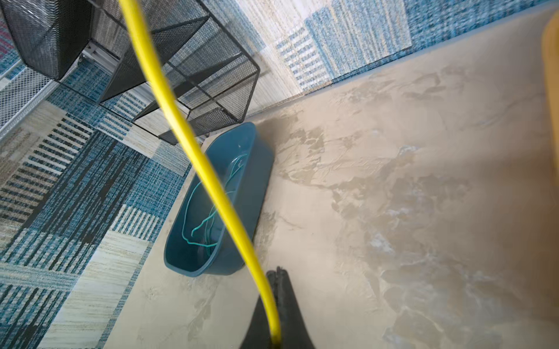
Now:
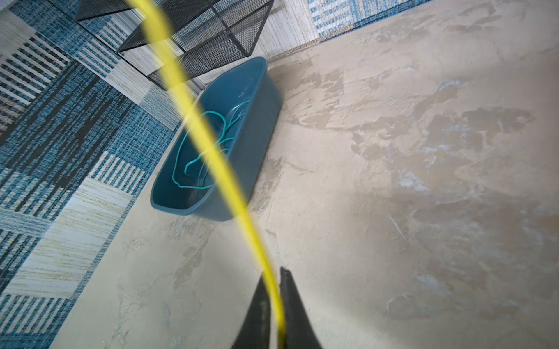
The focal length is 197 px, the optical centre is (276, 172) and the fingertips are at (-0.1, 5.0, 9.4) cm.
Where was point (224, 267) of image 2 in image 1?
[230, 320]
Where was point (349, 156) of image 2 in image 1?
[330, 214]
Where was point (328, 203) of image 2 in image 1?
[315, 260]
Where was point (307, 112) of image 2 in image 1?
[295, 167]
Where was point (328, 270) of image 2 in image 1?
[317, 326]
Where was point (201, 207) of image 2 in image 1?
[207, 268]
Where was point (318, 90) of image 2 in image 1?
[304, 145]
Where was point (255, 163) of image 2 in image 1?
[253, 217]
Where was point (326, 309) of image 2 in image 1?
out of view
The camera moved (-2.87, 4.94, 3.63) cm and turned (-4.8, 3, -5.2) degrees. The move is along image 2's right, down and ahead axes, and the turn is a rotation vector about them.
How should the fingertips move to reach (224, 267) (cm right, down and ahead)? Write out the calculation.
Same point in image 1: (230, 320)
Lens distortion: small, but non-square pixels can throw off triangulation
Depth ≈ 23.7 cm
Right of the camera ≈ -6.2 cm
Down from the camera ≈ 10.8 cm
Offset = (right, down, depth) - fingertips = (-6.2, 10.8, 23.7) - (-0.1, 5.0, 9.4) = (-6.1, 5.8, 14.3) cm
If I closed now, would that point be between the fingertips? no
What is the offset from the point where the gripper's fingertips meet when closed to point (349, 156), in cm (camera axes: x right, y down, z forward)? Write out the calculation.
Same point in image 1: (330, 214)
Lens distortion: small, but non-square pixels can throw off triangulation
Depth ≈ 21.2 cm
Right of the camera = (x - centre x) · depth / focal length = (349 - 276) · 21.2 / 197 = 7.9 cm
Down from the camera = (y - centre y) · depth / focal length = (156 - 172) · 21.2 / 197 = -1.7 cm
Offset = (right, down, depth) - fingertips = (7.9, -1.7, 21.2) - (-0.1, 5.0, 9.4) = (8.0, -6.7, 11.8) cm
If I closed now, would that point be between the fingertips? no
